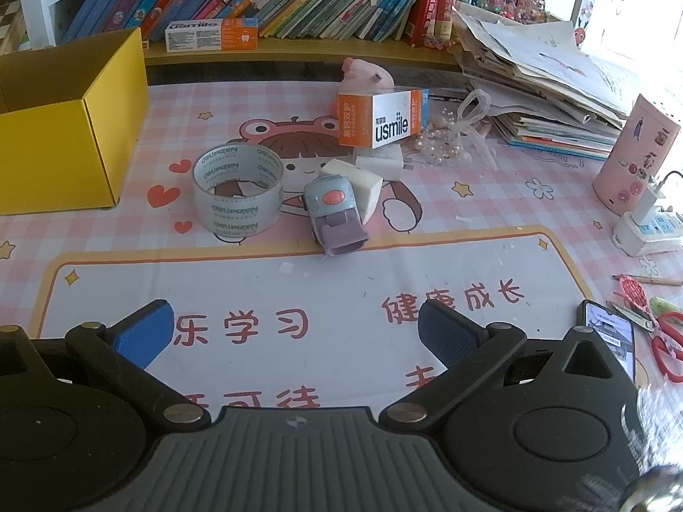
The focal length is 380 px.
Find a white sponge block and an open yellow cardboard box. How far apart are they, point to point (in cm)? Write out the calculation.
White sponge block: at (357, 184), depth ≈ 32.9 cm
Open yellow cardboard box: at (27, 158), depth ≈ 28.8 cm
Offset in the image plane ≈ 30.5 cm
Depth offset = 32.9 - 28.8 = 4.1 cm
Straight-line distance = sqrt(offset in the image plane^2 + depth offset^2) = sqrt(30.5^2 + 4.1^2) = 30.8 cm
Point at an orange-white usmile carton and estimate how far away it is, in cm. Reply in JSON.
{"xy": [383, 118], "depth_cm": 36.8}
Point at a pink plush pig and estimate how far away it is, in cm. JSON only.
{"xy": [365, 72], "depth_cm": 43.6}
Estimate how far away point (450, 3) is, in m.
0.594
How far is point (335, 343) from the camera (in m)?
0.263
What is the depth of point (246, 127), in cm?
46.4
